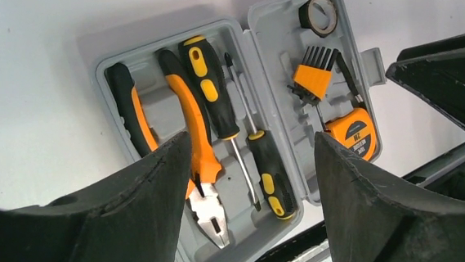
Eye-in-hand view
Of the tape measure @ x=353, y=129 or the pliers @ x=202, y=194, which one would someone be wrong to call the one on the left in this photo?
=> the tape measure
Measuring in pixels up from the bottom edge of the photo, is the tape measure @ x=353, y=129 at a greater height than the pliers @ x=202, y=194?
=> yes
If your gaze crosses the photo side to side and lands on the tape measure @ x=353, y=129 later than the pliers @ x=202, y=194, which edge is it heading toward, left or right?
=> right
